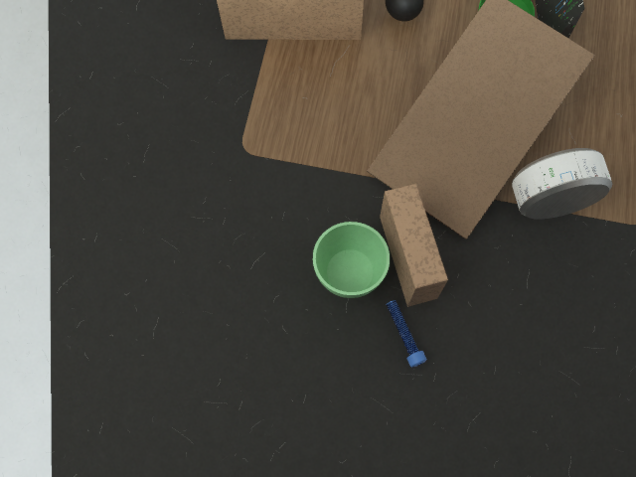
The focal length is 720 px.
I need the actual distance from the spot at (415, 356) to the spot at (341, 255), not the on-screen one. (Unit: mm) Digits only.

114

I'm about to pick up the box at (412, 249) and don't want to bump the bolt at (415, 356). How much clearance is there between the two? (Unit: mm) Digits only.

8

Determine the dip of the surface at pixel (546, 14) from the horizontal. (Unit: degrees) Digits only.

74

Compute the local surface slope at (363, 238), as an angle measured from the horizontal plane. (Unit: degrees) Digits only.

77

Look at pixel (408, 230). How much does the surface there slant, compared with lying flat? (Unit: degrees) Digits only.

0

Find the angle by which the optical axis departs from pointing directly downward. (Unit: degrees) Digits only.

19

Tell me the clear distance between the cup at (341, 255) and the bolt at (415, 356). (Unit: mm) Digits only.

19

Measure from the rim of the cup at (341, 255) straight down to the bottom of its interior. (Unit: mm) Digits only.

41

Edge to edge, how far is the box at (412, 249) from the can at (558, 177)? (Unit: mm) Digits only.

90

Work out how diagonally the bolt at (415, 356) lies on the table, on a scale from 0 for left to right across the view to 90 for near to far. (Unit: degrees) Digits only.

68

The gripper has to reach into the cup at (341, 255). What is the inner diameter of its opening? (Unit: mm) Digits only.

61

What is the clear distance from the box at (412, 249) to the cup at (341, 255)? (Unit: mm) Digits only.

9

